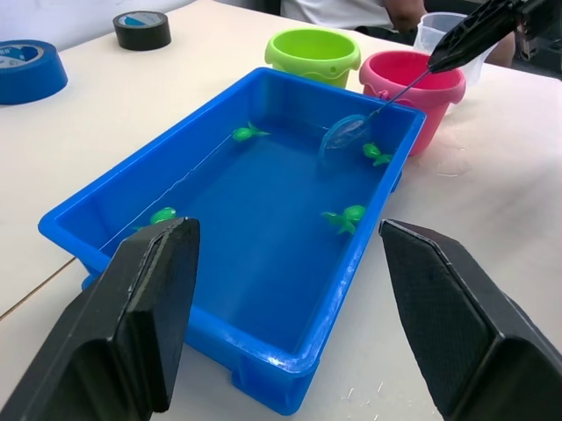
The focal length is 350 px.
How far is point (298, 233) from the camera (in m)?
0.30
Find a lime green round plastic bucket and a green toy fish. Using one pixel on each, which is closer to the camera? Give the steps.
Lime green round plastic bucket: at (327, 66), depth ~ 38.6 cm
Green toy fish: at (352, 215), depth ~ 31.1 cm
Compare the depths: 31.1 < 38.6
Closer: green toy fish
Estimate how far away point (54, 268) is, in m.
0.27
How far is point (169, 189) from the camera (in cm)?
31.1
